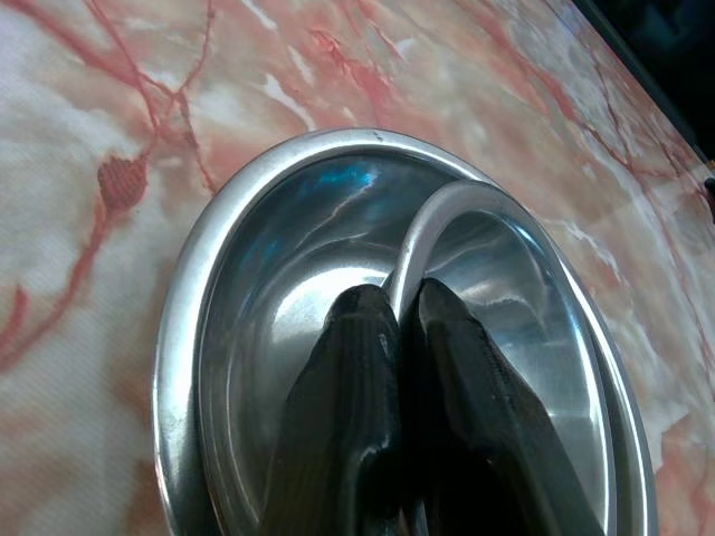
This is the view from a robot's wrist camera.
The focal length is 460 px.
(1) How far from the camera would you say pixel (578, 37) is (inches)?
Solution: Looks like 23.6 inches.
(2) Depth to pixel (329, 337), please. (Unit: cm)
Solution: Roughly 7.2 centimetres.
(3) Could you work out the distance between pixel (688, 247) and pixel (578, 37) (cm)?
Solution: They're about 31.7 centimetres apart.
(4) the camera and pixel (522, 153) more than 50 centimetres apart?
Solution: nope
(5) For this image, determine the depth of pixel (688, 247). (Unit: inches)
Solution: Roughly 18.5 inches from the viewpoint.
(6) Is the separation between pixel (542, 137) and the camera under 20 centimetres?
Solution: nope
